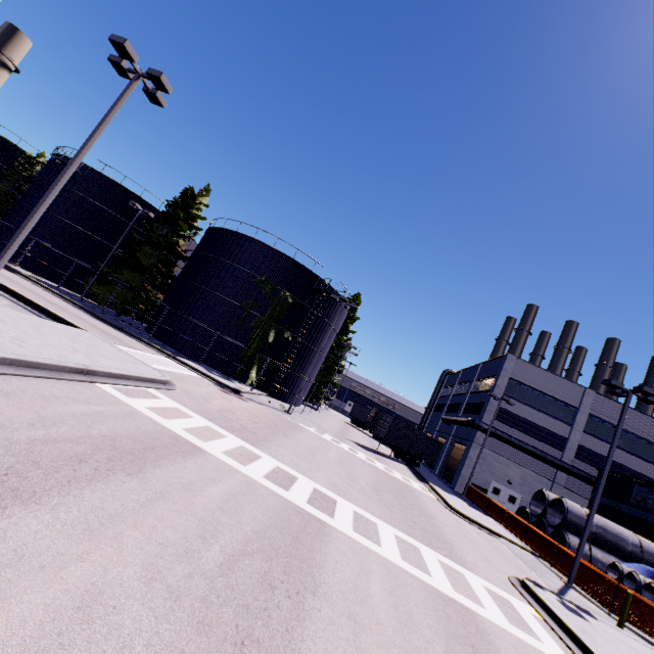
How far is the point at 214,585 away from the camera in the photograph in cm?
431

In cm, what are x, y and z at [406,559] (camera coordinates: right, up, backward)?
(208, -609, -857)

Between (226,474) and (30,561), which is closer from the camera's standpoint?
(30,561)

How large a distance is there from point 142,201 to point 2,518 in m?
39.6

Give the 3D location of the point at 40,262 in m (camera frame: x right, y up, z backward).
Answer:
(-28.43, 6.44, -32.44)

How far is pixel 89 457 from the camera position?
577 centimetres

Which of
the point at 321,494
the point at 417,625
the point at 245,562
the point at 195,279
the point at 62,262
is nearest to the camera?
the point at 245,562

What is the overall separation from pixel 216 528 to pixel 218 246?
2912cm

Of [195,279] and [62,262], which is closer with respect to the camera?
[195,279]

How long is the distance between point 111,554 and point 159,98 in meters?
15.2

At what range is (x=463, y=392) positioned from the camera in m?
44.4

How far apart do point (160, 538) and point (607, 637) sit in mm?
13529

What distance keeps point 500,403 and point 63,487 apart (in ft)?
113

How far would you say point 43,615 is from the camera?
2926 millimetres

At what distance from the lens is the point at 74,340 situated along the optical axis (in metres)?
12.4

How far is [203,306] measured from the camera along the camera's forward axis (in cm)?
2928

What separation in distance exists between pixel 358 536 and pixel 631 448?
124ft

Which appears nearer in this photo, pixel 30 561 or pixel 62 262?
pixel 30 561

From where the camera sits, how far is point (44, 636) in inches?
109

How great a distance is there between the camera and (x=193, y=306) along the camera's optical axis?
96.8ft

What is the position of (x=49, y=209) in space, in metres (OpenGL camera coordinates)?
(-28.18, 11.89, -33.22)

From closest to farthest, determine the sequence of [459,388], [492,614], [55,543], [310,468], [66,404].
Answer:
[55,543] → [66,404] → [492,614] → [310,468] → [459,388]

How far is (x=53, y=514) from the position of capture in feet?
13.5
